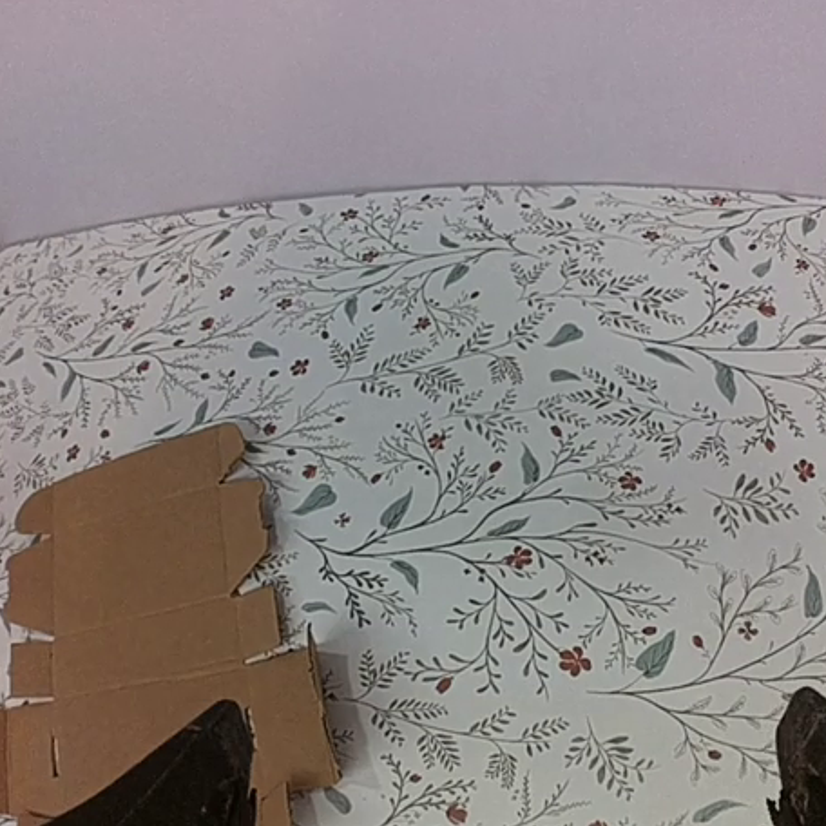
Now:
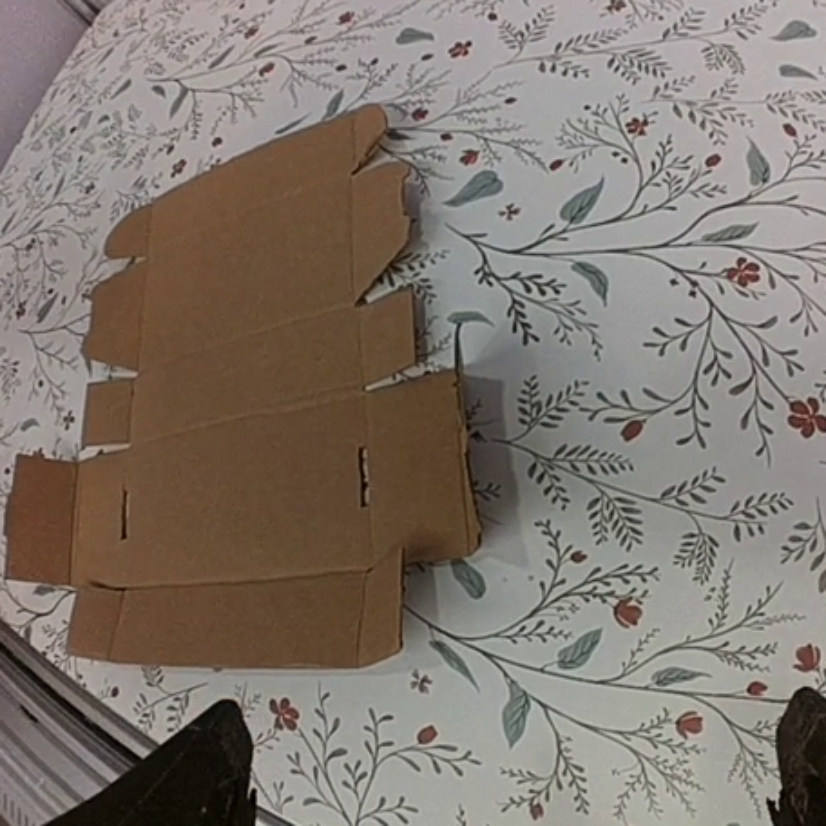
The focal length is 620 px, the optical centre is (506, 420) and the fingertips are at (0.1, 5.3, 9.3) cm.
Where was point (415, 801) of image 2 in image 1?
out of view
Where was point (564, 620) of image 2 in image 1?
[411, 824]
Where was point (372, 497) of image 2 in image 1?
[259, 744]
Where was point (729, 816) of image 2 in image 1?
out of view
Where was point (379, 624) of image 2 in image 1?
out of view
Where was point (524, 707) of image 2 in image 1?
out of view
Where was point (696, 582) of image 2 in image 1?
[504, 788]
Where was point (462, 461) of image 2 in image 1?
[321, 719]
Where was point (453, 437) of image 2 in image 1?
[313, 700]
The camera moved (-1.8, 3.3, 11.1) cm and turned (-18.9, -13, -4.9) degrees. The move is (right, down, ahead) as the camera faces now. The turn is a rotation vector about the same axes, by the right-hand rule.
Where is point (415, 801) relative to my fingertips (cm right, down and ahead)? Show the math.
Same point in image 1: out of view, so can't triangulate
Depth ≈ 25.1 cm
Right of the camera ≈ -4.3 cm
Down from the camera ≈ 17.9 cm
Offset = (right, down, depth) − fingertips = (-4.3, 17.9, 25.1) − (0.1, 5.3, 9.3) = (-4.4, 12.6, 15.8) cm
If I closed now, would that point be between the fingertips? no
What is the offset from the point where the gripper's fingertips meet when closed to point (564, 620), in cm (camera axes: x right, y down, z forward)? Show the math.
Same point in image 1: (411, 824)
Lens distortion: too large to triangulate
Depth ≈ 25.8 cm
Right of the camera ≈ 2.5 cm
Down from the camera ≈ 8.7 cm
Offset = (right, down, depth) − fingertips = (2.5, 8.7, 25.8) − (0.1, 5.3, 9.3) = (2.4, 3.4, 16.5) cm
If I closed now, would that point be between the fingertips? no
